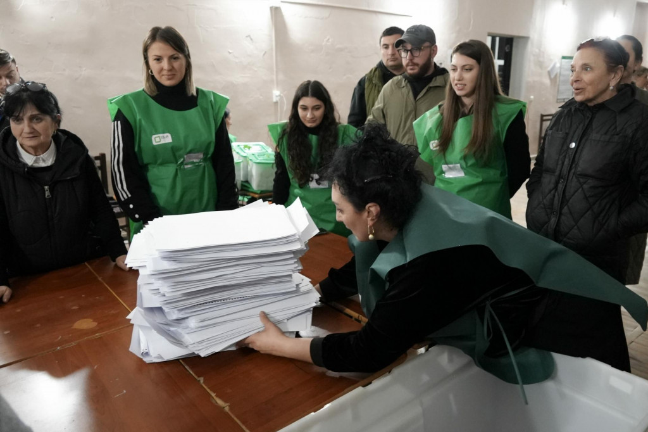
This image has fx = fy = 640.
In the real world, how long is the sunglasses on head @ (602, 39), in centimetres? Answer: 15 cm
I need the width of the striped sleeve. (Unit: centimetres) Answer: 12 cm
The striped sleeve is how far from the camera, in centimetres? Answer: 244 cm
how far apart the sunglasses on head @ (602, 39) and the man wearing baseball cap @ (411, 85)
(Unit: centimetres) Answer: 95 cm
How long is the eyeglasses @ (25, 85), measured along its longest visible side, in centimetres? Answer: 14 cm
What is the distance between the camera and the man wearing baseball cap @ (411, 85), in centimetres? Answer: 307 cm
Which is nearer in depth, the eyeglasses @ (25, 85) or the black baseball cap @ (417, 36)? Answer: the eyeglasses
